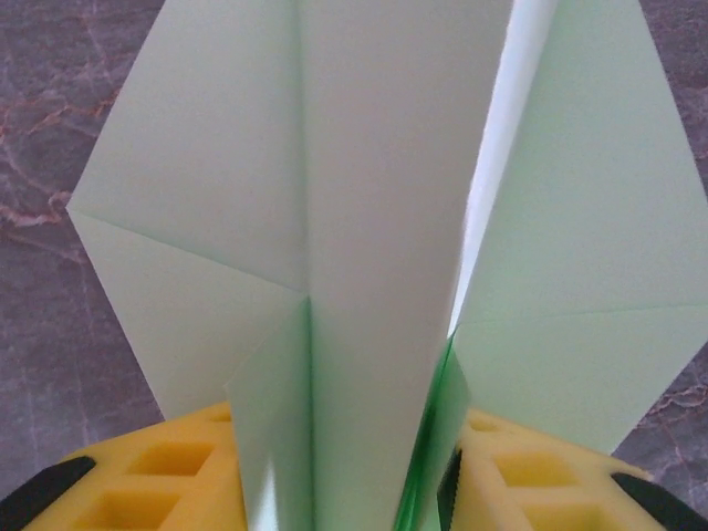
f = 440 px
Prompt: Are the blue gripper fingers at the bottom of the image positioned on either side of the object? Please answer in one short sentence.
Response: The gripper fingers are on either side of the object, but they are yellow with black parts rather than blue.

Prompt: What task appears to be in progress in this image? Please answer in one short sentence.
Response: The gripper appears to be folding or handling a paper plane.

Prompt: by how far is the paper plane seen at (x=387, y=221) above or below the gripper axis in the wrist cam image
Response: Up 3.8 cm.

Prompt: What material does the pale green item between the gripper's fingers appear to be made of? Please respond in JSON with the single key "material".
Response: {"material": "paper"}

